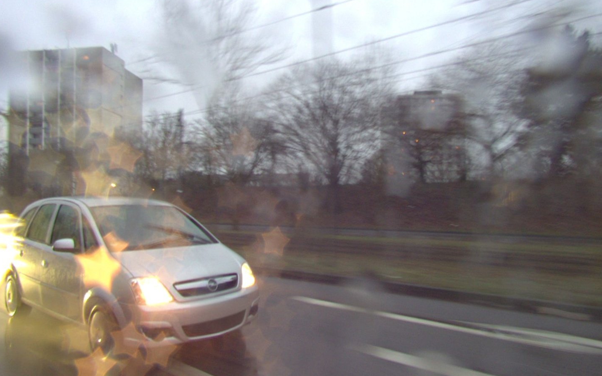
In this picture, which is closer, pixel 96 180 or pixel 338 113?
pixel 338 113

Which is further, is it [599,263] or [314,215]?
[314,215]

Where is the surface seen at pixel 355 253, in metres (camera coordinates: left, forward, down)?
(-1.40, 10.84, 1.67)

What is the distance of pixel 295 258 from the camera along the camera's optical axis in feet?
31.1

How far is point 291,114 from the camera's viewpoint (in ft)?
111

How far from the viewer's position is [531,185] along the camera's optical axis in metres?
31.1

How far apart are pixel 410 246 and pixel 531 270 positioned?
535 centimetres

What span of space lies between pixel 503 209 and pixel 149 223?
28175mm

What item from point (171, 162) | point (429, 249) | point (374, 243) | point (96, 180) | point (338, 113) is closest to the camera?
point (429, 249)

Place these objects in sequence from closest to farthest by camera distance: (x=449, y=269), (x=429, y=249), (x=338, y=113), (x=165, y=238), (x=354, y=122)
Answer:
(x=165, y=238) → (x=449, y=269) → (x=429, y=249) → (x=338, y=113) → (x=354, y=122)

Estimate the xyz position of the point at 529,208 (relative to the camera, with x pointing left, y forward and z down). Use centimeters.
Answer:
(-1527, 2834, 131)

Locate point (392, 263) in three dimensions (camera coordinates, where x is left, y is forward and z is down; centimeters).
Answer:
(-196, 899, 157)

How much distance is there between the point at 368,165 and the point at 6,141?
31.6 m

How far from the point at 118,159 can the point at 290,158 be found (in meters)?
22.2

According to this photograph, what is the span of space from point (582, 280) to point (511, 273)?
1069mm

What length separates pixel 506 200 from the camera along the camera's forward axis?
98.2 ft

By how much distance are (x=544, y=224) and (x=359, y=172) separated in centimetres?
1911

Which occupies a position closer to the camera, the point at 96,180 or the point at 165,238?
the point at 165,238

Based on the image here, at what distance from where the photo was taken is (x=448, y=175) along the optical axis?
41.9 metres

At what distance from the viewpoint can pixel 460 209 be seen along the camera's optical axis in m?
30.8

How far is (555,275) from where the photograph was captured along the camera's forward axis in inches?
294

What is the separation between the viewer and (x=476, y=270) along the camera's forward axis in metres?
8.00

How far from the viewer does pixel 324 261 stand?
30.8ft
